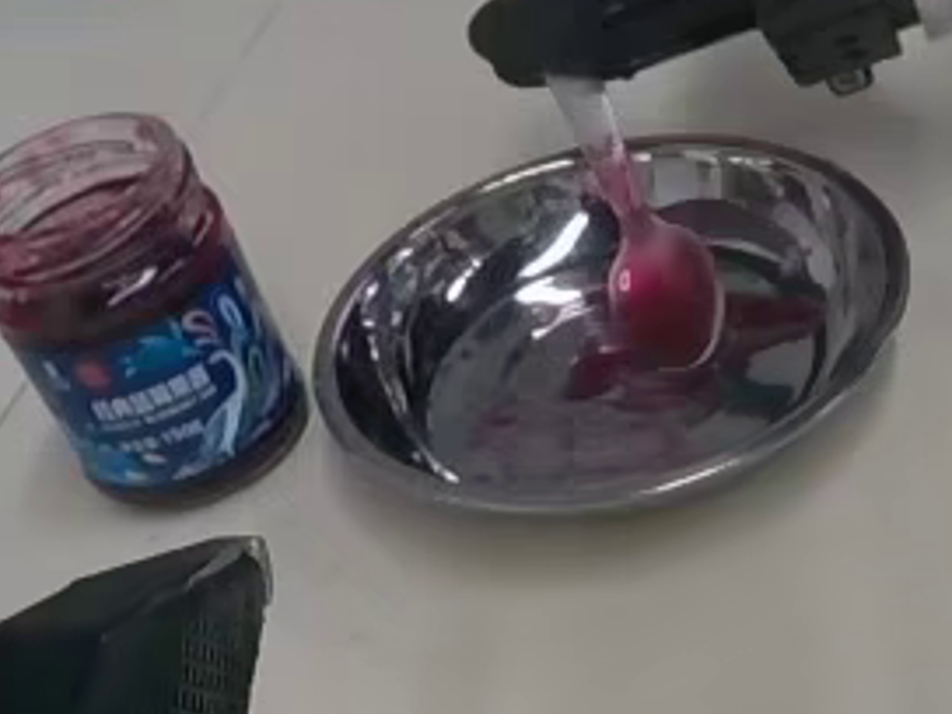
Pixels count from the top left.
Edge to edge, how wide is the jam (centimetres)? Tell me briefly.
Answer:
roughly 5.4 centimetres
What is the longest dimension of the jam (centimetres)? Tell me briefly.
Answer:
Approximately 8.8 centimetres.
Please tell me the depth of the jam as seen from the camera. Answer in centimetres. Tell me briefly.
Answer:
29.3 centimetres from the camera.
